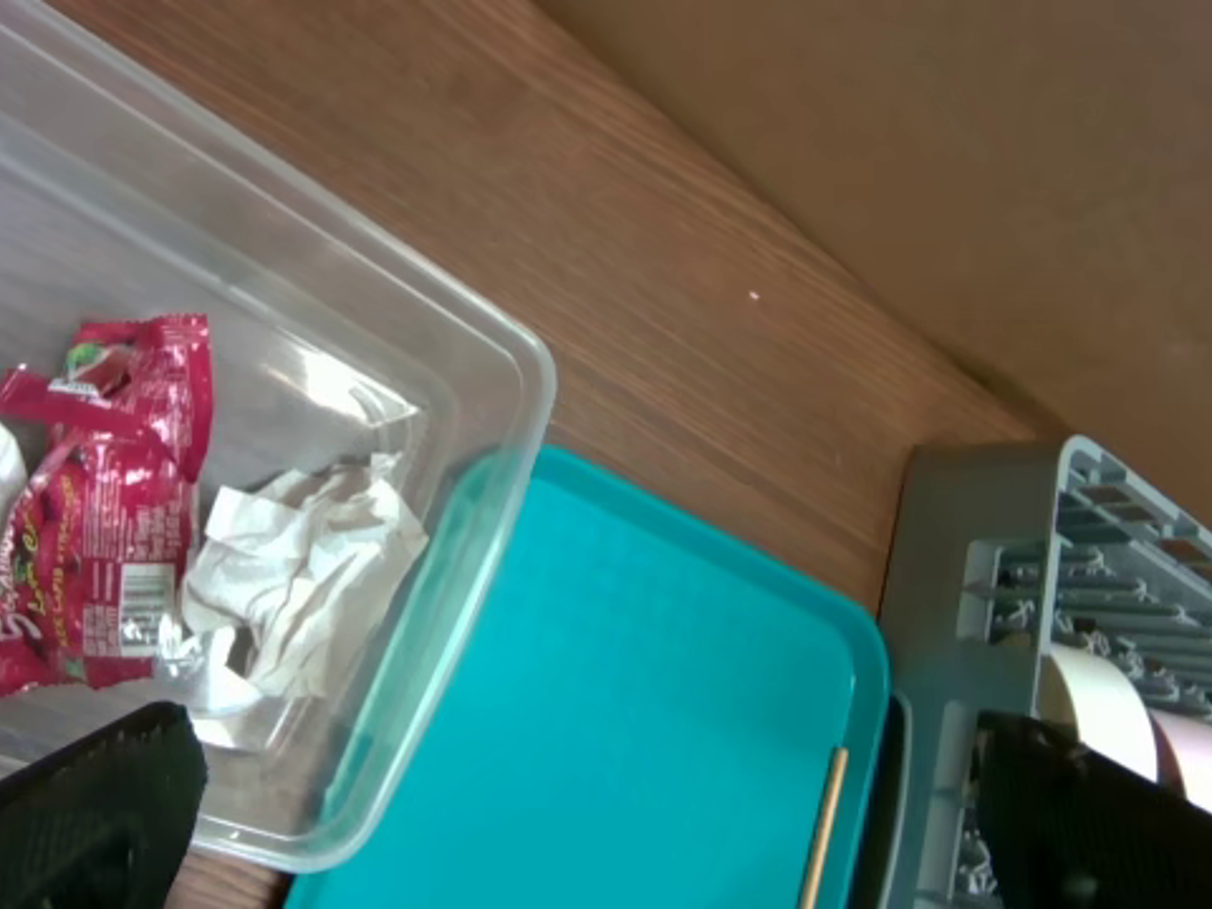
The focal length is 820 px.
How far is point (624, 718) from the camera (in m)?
0.411
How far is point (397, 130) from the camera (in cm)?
38.7
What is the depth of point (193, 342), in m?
0.296
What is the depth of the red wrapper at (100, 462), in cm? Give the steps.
Physical size ≈ 12.5 cm
Opposite edges: (96, 687), (104, 324)
Size in the image = √((104 - 96)² + (687 - 324)²) = 363 px
Distance = focal length · physical size / size in the image = 820 · 12.5 / 363 = 28.2 cm
